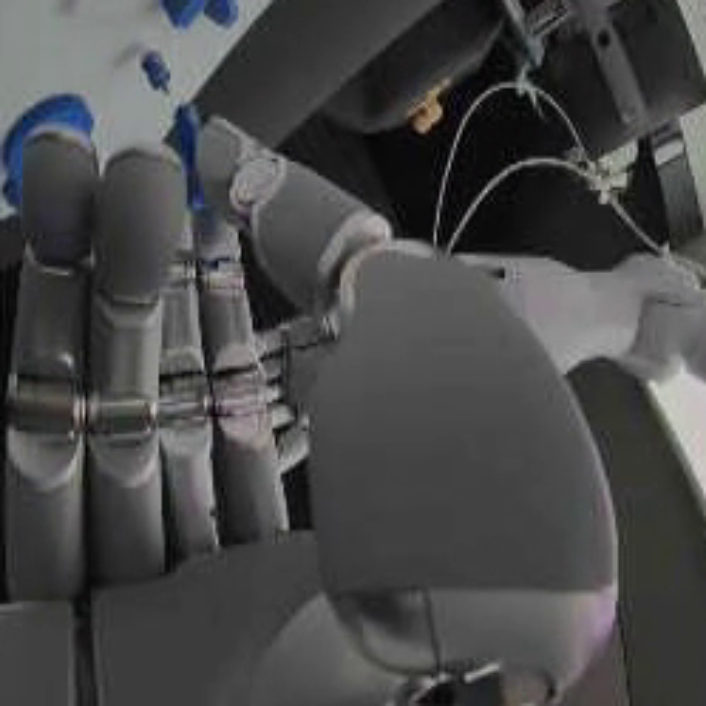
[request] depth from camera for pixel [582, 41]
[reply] About 0.840 m
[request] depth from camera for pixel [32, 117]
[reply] About 0.143 m
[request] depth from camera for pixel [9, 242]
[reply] About 0.241 m
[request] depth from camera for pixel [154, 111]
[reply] About 0.257 m
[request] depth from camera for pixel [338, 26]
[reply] About 0.388 m
